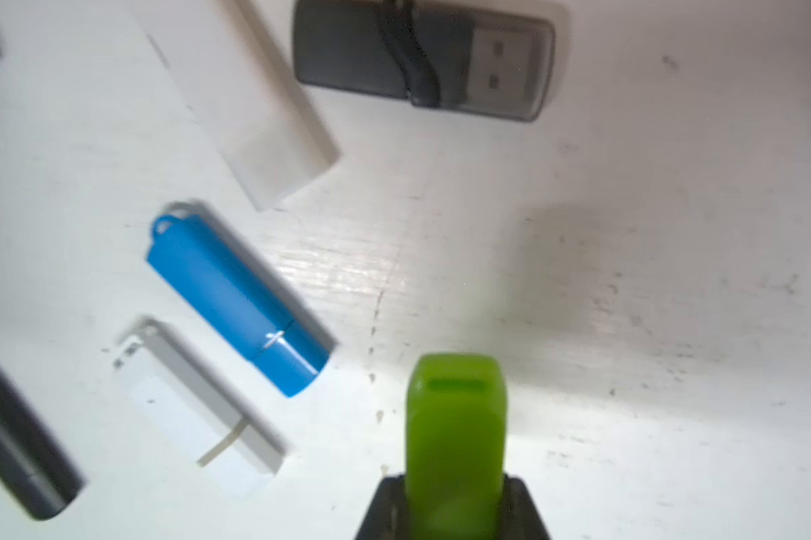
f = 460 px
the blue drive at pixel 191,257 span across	17 mm.
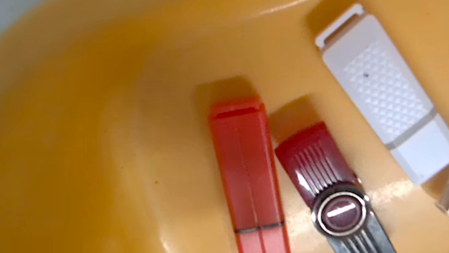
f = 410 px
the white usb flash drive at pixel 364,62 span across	18 mm.
